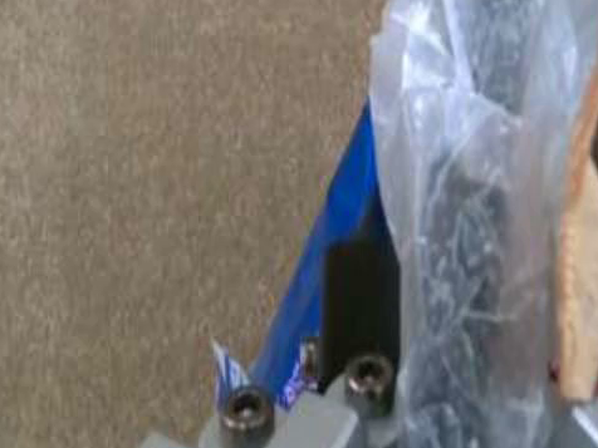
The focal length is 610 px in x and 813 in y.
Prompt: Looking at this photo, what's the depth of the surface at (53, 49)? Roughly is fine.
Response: 46 centimetres

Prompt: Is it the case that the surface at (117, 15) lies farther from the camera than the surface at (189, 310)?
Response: yes

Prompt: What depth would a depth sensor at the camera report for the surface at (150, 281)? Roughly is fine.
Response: 41 centimetres

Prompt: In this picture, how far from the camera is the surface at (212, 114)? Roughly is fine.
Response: 45 centimetres

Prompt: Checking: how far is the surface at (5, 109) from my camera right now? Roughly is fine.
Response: 44 centimetres

